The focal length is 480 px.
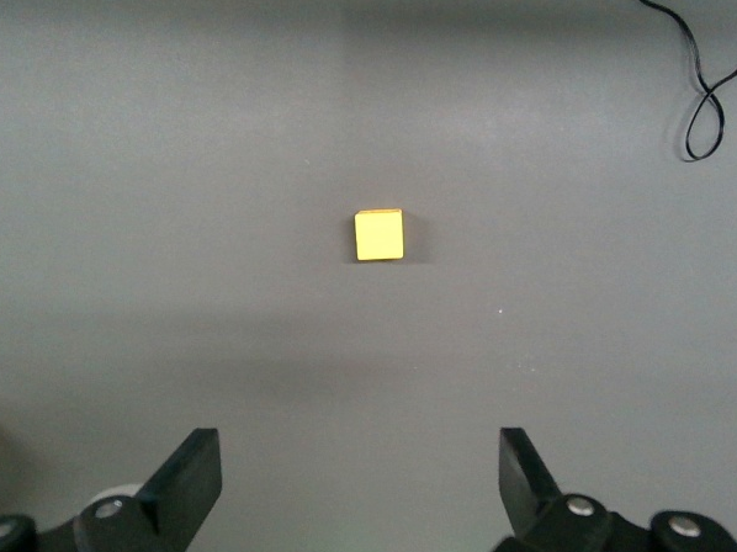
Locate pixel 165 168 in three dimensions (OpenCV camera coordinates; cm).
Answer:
(-23.8, -12.7, 56.4)

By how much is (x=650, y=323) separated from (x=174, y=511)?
1.916 ft

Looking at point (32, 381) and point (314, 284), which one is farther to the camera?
point (32, 381)

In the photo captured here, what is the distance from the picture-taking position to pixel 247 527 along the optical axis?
2.113 feet

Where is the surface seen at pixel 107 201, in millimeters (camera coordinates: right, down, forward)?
(-312, -89, 576)

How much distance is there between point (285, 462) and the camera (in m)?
0.62

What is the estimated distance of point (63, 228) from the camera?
0.59m

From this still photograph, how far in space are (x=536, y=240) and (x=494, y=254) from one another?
0.166ft

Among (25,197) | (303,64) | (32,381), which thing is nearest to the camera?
(303,64)

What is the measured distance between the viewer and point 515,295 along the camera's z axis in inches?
22.18

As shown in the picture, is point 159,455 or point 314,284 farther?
point 159,455

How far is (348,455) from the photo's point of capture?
2.016 ft

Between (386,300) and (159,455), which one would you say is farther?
(159,455)

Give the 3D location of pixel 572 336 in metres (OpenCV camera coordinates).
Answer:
(0.247, 0.074, 0.568)

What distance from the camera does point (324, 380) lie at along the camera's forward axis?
0.60 m

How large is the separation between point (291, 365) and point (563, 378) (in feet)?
1.10

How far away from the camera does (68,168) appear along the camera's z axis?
57.2 cm

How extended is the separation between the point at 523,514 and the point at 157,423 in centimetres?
60.8

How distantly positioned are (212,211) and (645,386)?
22.30 inches

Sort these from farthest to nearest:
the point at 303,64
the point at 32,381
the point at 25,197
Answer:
the point at 32,381 > the point at 25,197 > the point at 303,64

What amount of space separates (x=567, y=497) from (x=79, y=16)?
0.67 meters

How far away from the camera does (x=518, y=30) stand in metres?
0.51

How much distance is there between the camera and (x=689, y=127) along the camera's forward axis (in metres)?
0.52
